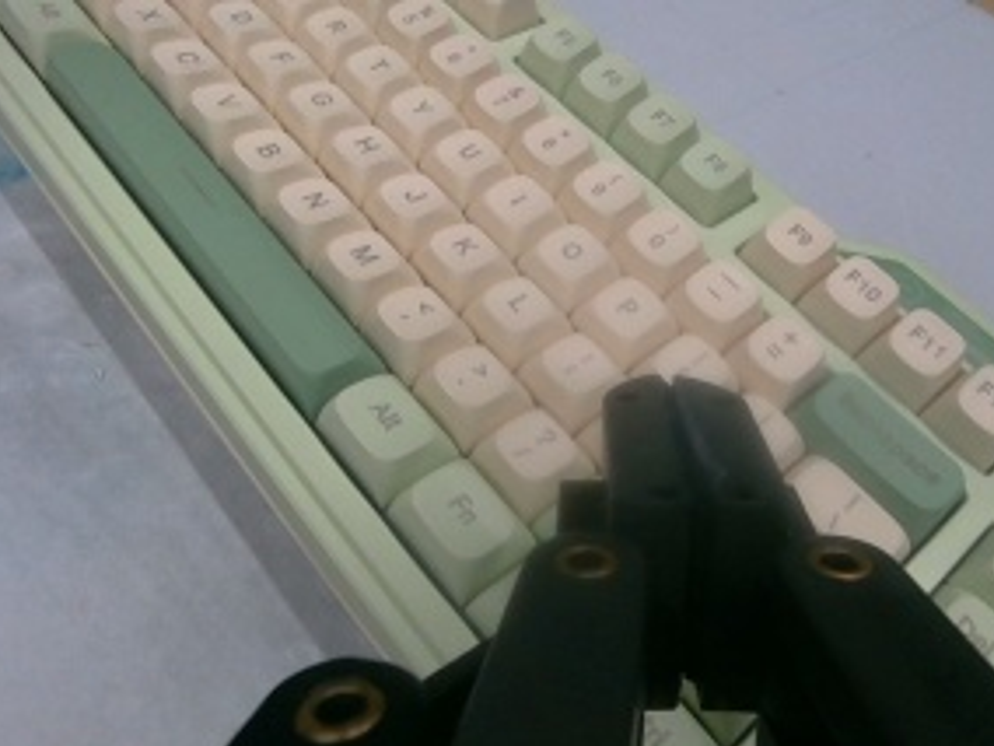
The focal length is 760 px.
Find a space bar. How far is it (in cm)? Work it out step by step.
Pixel: (292, 327)
Opposite edges: (173, 245), (235, 193)
Apparent size = √((235 - 173)² + (245 - 193)²) = 81 px
Physical size ≈ 1.7 cm
Distance from the camera = focal length · physical size / apparent size = 760 · 1.7 / 81 = 16.0 cm
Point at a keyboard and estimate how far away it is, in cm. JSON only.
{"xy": [421, 229], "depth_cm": 16.8}
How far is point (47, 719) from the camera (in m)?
0.128
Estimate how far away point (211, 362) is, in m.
0.150
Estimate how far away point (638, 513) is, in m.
0.078
